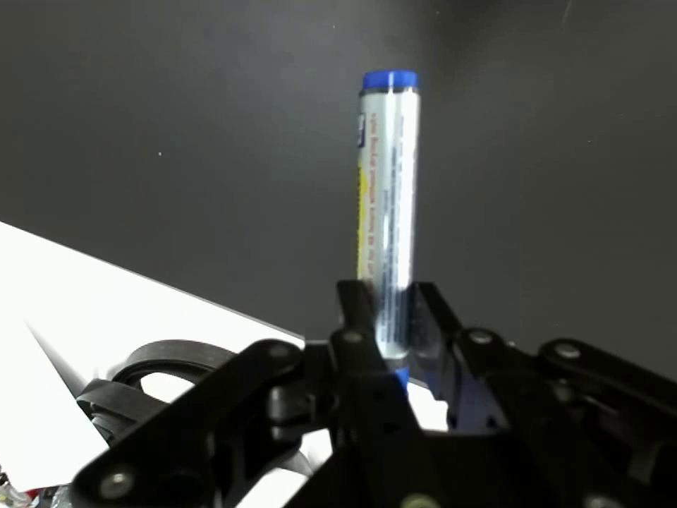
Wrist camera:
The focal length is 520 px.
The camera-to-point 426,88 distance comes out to 311 millimeters.
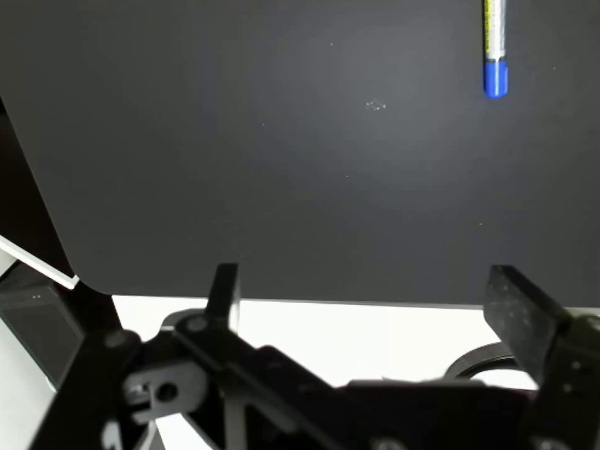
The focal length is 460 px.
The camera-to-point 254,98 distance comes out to 491 millimeters.
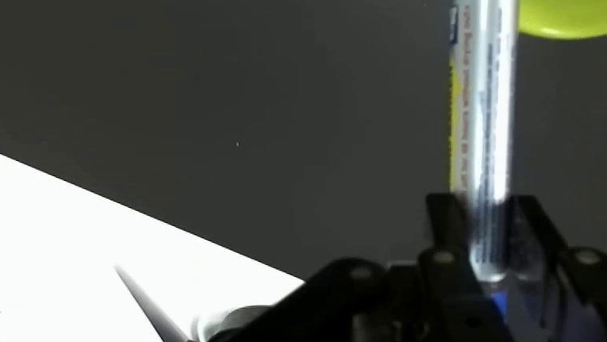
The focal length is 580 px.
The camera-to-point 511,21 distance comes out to 139 millimeters.
